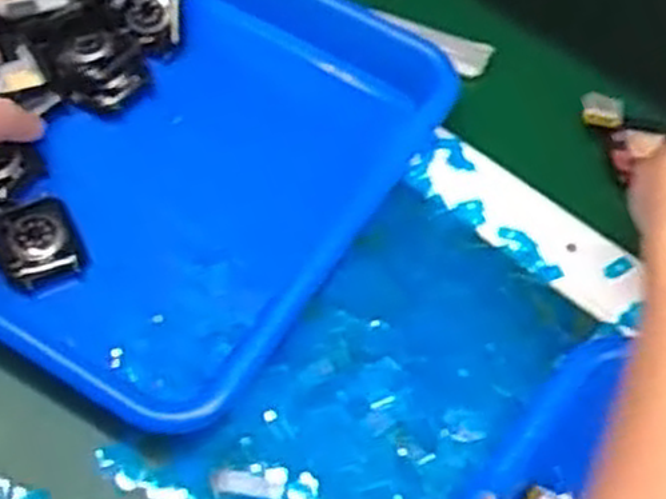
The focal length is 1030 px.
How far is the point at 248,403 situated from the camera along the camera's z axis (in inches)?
17.59

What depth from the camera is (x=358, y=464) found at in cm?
43.6

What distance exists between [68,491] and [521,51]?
33.0 centimetres

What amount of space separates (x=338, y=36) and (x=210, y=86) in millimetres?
72

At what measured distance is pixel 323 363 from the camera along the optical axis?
459mm

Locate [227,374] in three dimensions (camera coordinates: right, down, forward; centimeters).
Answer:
(-4.6, 5.5, 45.3)

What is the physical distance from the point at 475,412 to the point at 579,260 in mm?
100

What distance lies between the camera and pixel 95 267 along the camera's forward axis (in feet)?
1.565

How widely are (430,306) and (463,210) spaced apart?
58 millimetres

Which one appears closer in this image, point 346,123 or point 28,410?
point 28,410

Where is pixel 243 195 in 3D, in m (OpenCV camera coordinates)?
(-0.044, -0.027, 0.505)

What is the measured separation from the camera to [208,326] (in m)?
0.463

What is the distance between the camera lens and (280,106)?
0.525 m

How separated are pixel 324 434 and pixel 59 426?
112 millimetres

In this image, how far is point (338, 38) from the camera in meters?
0.536

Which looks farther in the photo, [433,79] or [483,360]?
[433,79]

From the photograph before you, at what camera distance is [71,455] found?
1.422 ft

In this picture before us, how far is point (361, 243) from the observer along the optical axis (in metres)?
0.490

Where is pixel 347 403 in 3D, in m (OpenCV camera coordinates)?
(0.006, 0.067, 0.450)

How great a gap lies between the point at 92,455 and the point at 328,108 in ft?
0.675
